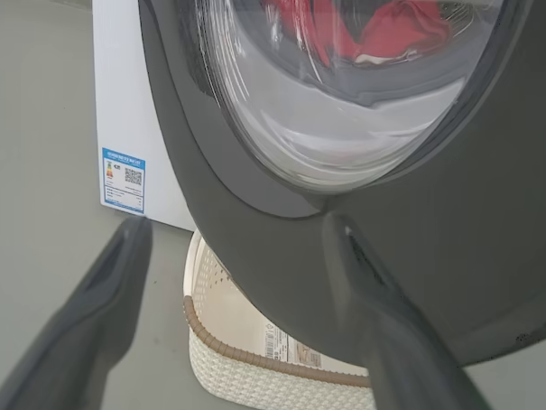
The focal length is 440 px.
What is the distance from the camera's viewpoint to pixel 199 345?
1.497 feet

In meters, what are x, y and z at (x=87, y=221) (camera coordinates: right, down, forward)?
(-0.285, 0.027, 0.668)

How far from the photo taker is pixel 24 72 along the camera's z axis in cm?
90.4

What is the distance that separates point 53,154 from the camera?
0.751 metres

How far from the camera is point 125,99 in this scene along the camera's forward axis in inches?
21.24

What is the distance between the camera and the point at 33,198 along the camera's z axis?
0.676 m

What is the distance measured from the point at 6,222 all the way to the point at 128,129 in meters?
0.249

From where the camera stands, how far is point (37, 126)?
79.3 cm

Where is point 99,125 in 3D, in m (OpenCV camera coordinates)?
(-0.234, -0.106, 0.573)

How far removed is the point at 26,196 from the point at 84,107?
247 millimetres

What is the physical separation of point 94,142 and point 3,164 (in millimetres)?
157

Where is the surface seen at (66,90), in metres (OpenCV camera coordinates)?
(-0.437, -0.239, 0.883)

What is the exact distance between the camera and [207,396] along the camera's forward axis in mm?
531

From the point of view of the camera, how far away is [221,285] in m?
0.630

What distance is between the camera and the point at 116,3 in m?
0.455
